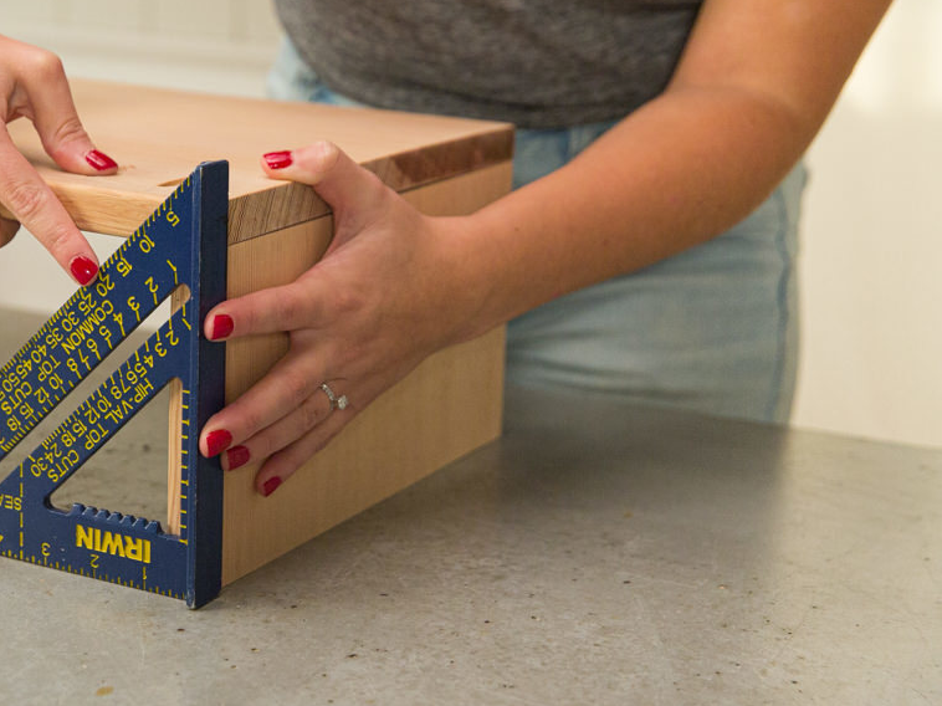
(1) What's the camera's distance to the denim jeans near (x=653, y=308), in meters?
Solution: About 1.267 meters
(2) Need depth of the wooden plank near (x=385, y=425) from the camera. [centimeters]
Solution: About 104.4 centimeters
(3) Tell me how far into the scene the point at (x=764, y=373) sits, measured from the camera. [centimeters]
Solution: About 129.6 centimeters
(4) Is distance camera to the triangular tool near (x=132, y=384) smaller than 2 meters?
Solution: Yes
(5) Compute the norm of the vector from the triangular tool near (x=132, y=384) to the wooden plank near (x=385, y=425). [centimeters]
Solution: About 16.1 centimeters
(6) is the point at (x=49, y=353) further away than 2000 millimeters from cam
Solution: No
